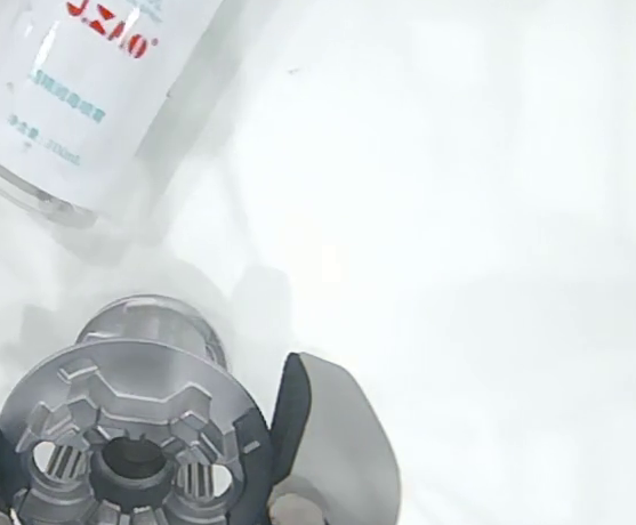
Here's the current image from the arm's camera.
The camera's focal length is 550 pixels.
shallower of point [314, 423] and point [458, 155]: point [314, 423]
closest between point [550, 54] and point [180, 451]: point [180, 451]
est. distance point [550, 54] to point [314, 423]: 4.4 inches
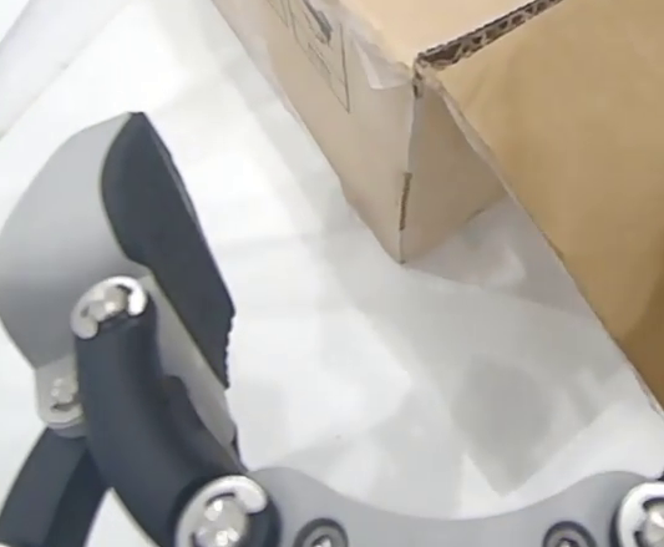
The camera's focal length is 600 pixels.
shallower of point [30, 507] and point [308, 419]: point [30, 507]
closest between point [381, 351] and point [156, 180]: point [156, 180]
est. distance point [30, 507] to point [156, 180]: 2.0 inches
